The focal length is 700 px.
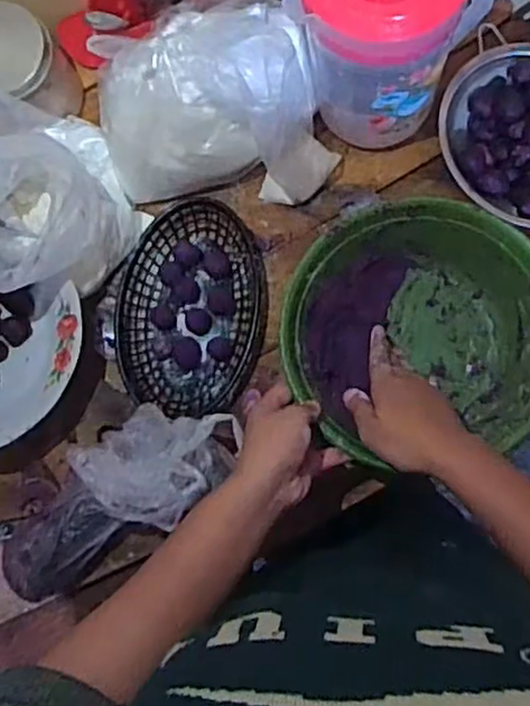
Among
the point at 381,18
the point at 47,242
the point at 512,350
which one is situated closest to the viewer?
the point at 381,18

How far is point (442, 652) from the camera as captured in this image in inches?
12.03

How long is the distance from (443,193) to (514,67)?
0.422 ft

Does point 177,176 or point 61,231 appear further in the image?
point 177,176

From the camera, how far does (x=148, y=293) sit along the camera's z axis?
71.6 centimetres

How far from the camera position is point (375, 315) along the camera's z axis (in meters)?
0.689

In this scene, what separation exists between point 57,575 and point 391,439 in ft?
1.077

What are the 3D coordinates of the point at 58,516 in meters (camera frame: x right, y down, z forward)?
(-0.183, 0.145, 0.632)

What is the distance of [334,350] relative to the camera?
2.201 ft

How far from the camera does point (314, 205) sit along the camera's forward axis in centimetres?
71.8

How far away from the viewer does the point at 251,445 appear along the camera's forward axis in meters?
0.542

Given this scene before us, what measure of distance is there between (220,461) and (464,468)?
0.216 metres

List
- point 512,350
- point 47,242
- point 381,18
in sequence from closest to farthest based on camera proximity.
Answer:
1. point 381,18
2. point 47,242
3. point 512,350

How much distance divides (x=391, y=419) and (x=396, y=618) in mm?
243

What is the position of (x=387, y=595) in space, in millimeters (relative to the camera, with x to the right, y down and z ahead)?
(66, 132, 379)

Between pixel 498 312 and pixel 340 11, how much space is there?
316 mm

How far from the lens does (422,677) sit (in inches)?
11.32

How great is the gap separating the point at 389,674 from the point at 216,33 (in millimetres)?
478

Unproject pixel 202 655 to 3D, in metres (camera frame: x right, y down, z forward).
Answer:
(-0.030, 0.143, 0.332)

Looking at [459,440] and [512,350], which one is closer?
[459,440]

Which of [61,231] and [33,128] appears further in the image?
[33,128]

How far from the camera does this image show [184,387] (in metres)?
0.703

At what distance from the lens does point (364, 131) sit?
2.177 feet
